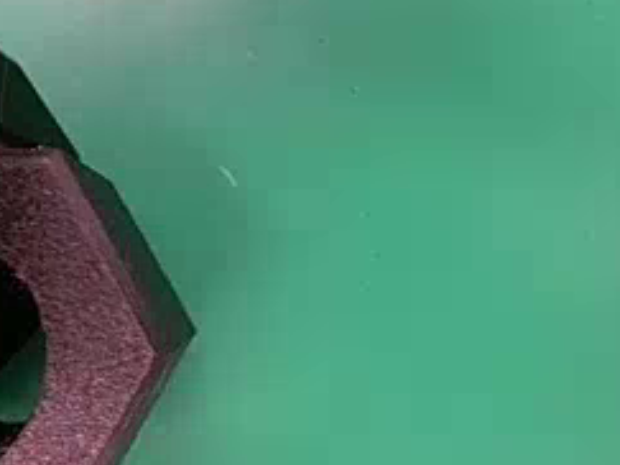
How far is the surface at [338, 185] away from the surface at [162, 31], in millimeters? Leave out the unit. 81
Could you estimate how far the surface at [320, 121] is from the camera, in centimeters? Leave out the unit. 20.0
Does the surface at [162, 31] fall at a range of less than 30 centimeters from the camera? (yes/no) yes
